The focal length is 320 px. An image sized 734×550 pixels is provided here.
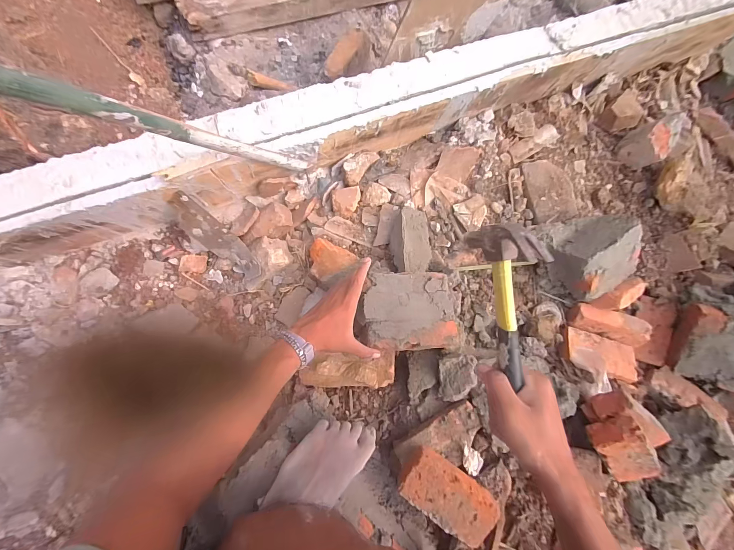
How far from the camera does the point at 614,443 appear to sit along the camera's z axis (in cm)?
52.0

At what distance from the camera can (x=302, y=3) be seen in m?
0.834

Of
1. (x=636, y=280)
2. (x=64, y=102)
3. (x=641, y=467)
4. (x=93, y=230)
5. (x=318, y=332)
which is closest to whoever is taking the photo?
(x=64, y=102)

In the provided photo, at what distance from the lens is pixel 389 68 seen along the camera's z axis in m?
0.633

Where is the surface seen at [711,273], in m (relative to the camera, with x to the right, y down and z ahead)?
(0.844, -0.004, 0.777)

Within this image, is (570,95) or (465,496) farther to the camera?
(570,95)

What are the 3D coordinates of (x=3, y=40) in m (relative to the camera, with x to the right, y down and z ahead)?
(-0.860, -0.554, 0.746)

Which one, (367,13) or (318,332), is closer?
(318,332)

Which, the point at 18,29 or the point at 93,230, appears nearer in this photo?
the point at 93,230

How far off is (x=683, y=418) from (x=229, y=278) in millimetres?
1020

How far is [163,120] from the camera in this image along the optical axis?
1.341 feet

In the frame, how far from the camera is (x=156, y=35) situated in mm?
884

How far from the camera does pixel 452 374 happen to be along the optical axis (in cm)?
58.2

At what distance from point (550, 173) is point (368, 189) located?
43.2cm

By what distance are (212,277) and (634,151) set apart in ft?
3.407

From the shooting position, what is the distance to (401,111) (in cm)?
62.4

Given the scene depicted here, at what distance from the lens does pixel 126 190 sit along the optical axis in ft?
1.810

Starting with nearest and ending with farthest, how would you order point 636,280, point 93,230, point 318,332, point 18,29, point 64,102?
point 64,102 < point 318,332 < point 93,230 < point 636,280 < point 18,29

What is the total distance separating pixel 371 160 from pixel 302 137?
0.187 metres

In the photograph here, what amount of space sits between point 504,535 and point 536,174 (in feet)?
2.430

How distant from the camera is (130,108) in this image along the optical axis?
37.1cm

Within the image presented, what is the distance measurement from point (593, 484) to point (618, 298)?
365mm

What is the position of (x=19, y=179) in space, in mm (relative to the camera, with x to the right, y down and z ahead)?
(-600, -164, 544)
